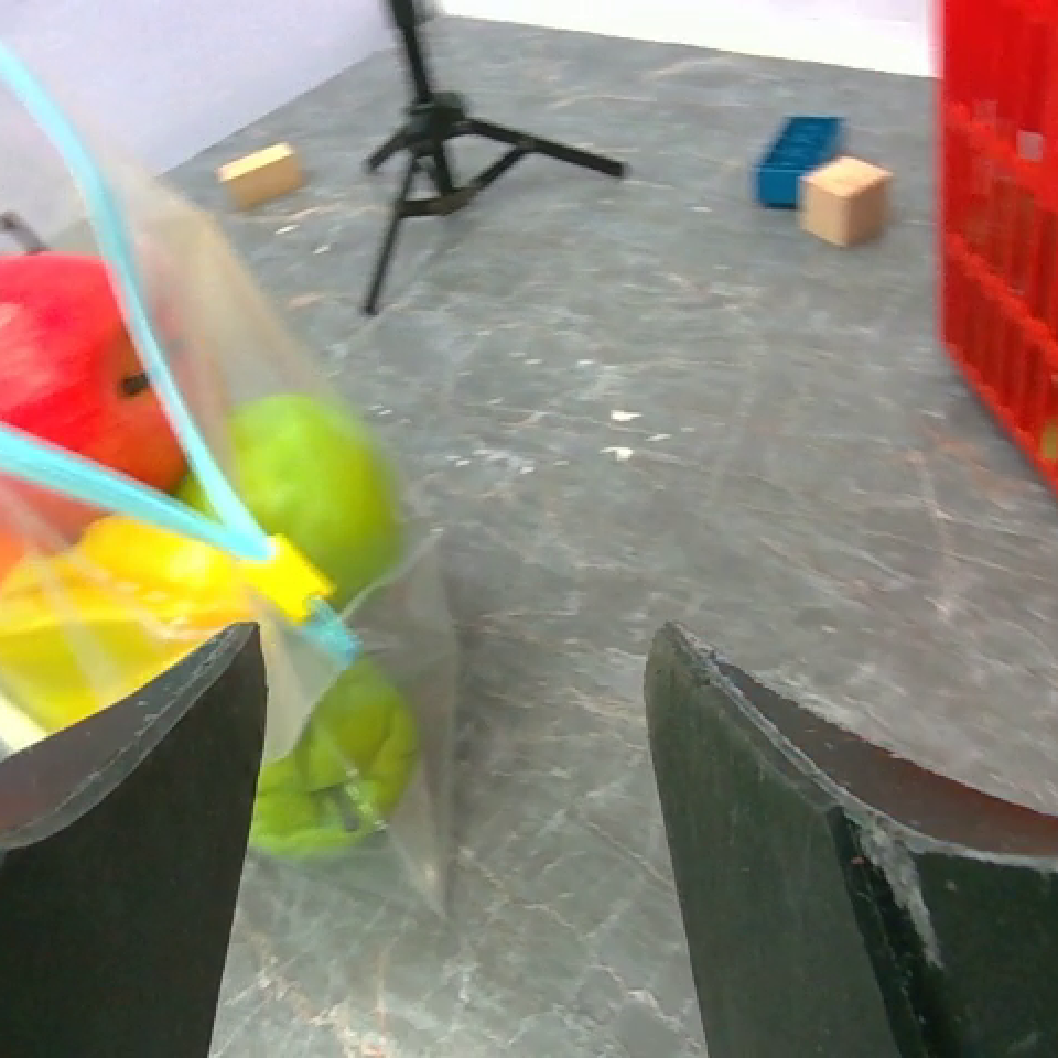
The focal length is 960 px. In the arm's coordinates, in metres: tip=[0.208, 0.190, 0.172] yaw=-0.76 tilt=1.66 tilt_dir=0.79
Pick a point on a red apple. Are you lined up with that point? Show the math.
Red apple: at (12, 340)
Spot straight below the gripper: (588, 1000)
Gap right in the image ≈ -0.107 m
Gap up in the image ≈ 0.101 m
Image right, in the arm's axes = (cos(yaw), sin(yaw)) = (cos(-0.76), sin(-0.76)) = (0.725, -0.689)
Image up, in the arm's axes = (-sin(yaw), cos(yaw)) = (0.689, 0.725)
Move = gap right × image right + gap up × image up = -0.107 × (0.725, -0.689) + 0.101 × (0.689, 0.725) = (-0.008, 0.147) m
New position = tip + move = (0.208, 0.190) + (-0.008, 0.147) = (0.200, 0.337) m
Distance to move = √((-0.008)² + 0.147²) = 0.147 m
Lined up (within 0.02 m)? 0.147 ≥ 0.02, so no
